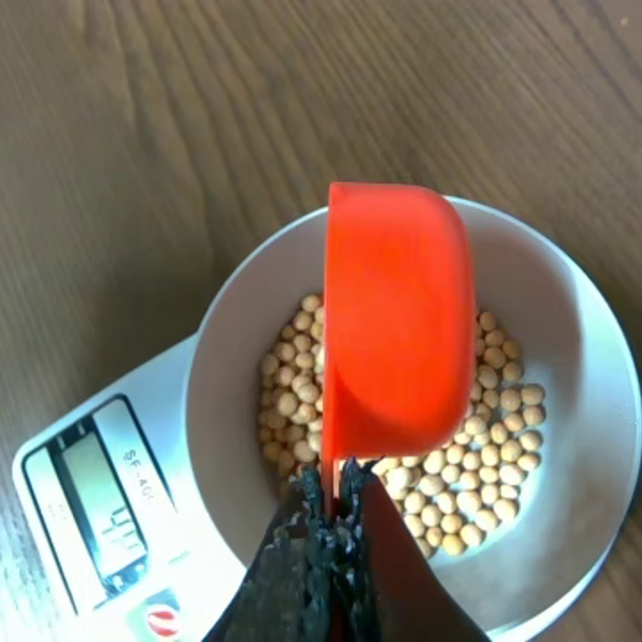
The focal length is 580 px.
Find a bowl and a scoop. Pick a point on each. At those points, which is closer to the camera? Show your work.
Bowl: pixel (514, 576), depth ~ 15.1 cm
Scoop: pixel (400, 268), depth ~ 9.8 cm
Compare the depths: 9.8 < 15.1
Closer: scoop
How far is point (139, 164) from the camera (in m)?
0.285
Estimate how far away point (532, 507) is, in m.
0.174
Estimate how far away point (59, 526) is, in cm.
22.6
